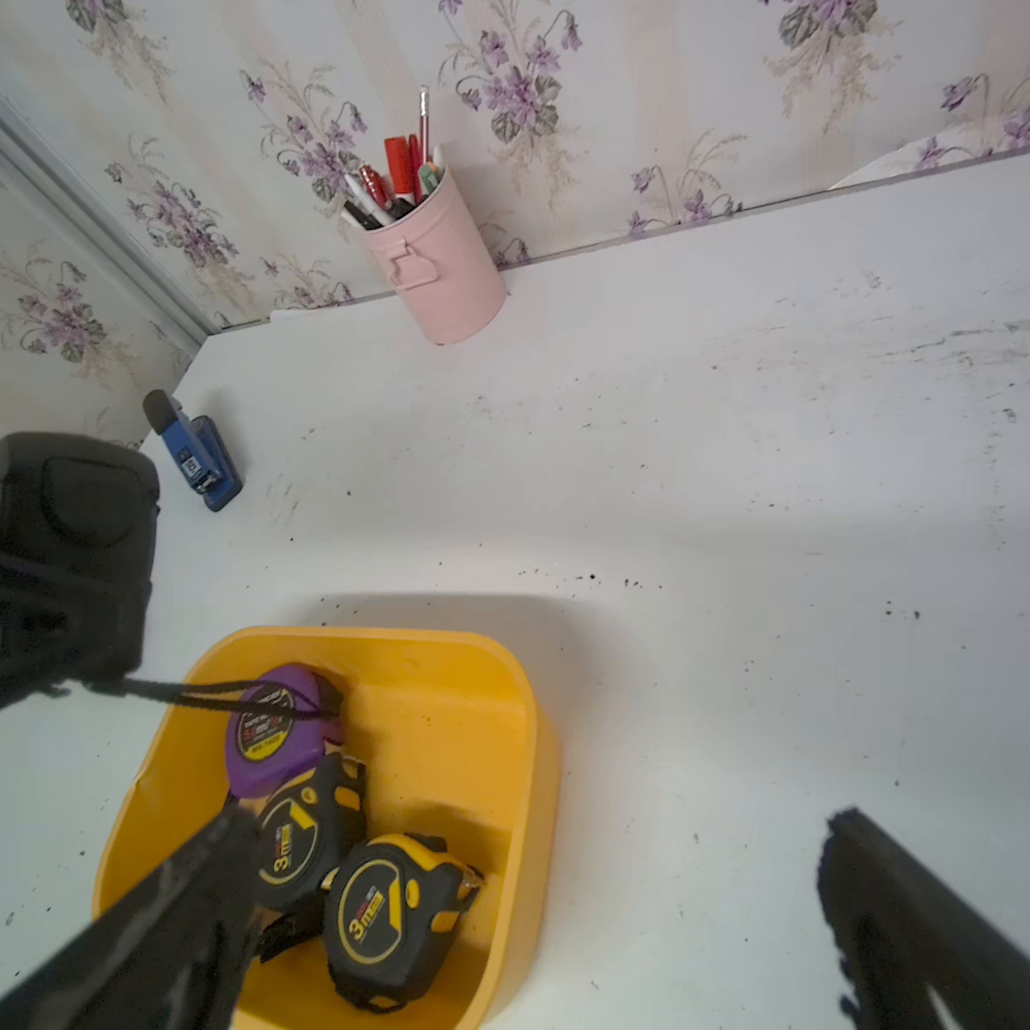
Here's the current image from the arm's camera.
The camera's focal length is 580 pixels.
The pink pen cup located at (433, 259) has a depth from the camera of 48.3 cm.
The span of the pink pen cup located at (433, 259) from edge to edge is 8.6 cm.
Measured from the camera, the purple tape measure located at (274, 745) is 34.3 cm away.
